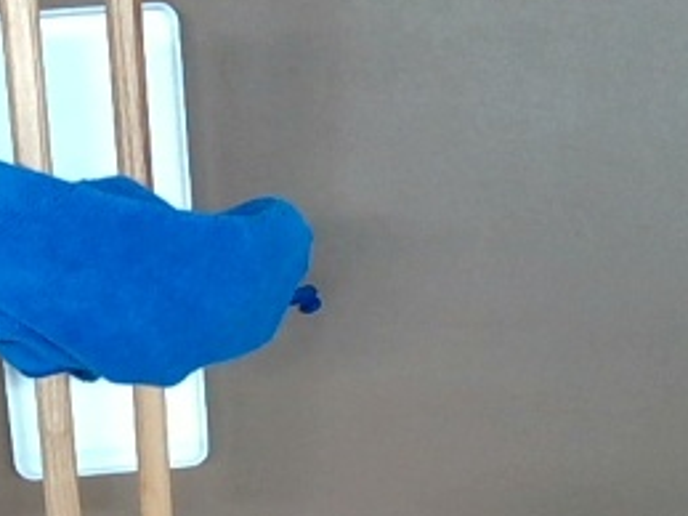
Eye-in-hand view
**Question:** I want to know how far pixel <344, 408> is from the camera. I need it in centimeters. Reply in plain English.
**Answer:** Relative to the camera, pixel <344, 408> sits at a depth of 57.0 centimeters.

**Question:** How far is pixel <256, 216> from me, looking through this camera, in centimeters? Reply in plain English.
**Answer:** Pixel <256, 216> has a depth from the camera of 42.9 centimeters.

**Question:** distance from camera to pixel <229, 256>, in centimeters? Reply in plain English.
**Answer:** Seen from the camera, pixel <229, 256> lies at a depth of 41.8 centimeters.

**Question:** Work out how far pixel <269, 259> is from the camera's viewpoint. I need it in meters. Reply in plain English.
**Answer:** From where the picture was taken, pixel <269, 259> is about 0.443 meters away.

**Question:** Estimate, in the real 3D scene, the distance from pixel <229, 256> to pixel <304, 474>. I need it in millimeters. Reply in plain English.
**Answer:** The straight-line distance between pixel <229, 256> and pixel <304, 474> is 194 millimeters.

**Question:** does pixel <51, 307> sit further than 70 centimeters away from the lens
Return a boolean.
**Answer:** false

